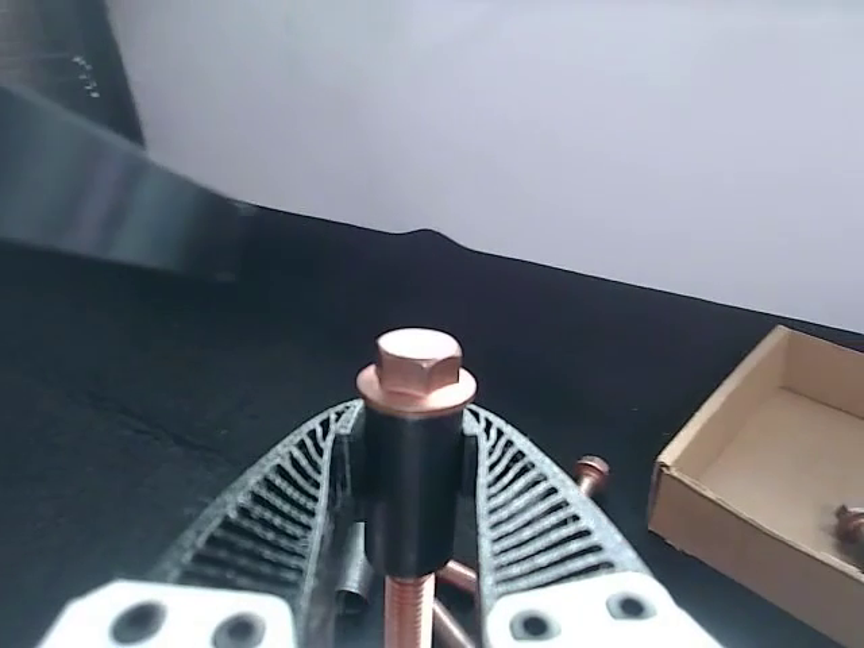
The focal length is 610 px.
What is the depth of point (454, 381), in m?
0.120
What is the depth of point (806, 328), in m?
0.435
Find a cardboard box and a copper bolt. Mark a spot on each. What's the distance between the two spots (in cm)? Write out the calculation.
Cardboard box: at (753, 478), depth: about 30.6 cm
Copper bolt: at (591, 471), depth: about 29.8 cm
Gap in the image plane: about 8.3 cm
Depth gap = 30.6 - 29.8 = 0.8 cm
Total distance = sqrt(gap in the image plane^2 + depth gap^2) = sqrt(8.3^2 + 0.8^2) = 8.3 cm
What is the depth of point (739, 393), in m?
0.314
